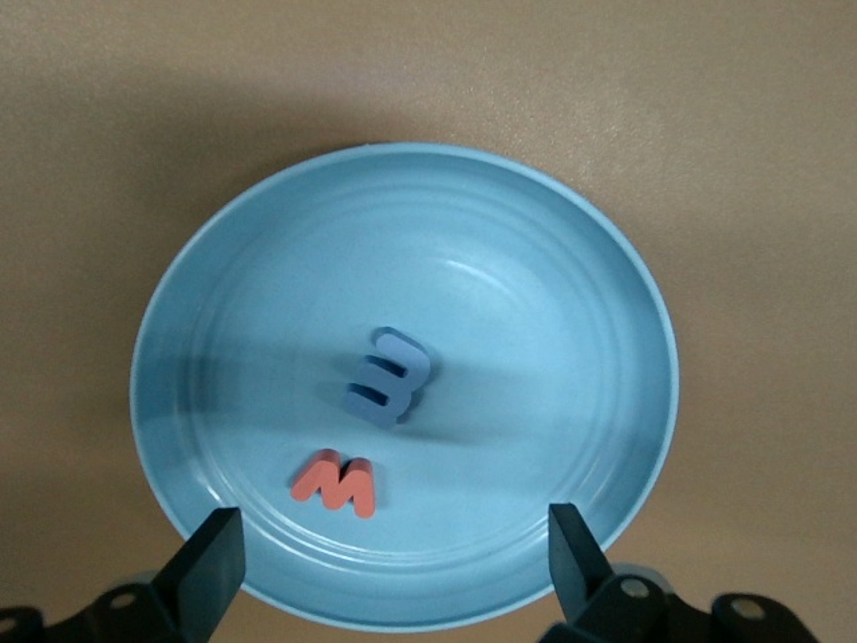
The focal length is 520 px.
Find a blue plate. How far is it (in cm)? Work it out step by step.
Position in the image: (616, 336)
Opposite edges: (130, 387), (678, 387)
Apparent span = 678 - 130 = 548 px
Physical span: about 19.3 cm
Depth = focal length * physical span / apparent span = 520 * 19.3 / 548 = 18.3 cm
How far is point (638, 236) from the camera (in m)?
0.195
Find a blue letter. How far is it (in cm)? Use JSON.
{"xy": [390, 379], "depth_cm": 19.6}
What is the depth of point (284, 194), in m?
0.164
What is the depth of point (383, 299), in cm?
19.4
